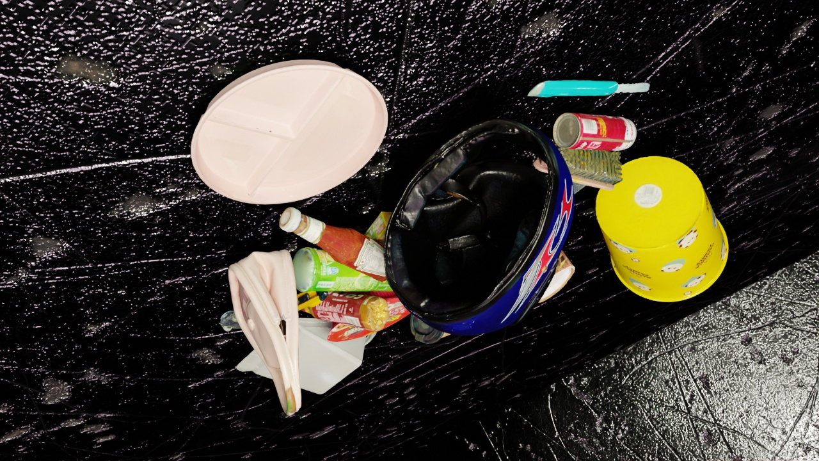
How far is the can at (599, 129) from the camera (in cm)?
90.1
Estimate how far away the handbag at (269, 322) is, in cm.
90.2
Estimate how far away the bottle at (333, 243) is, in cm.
88.3
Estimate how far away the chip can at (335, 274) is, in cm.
98.9
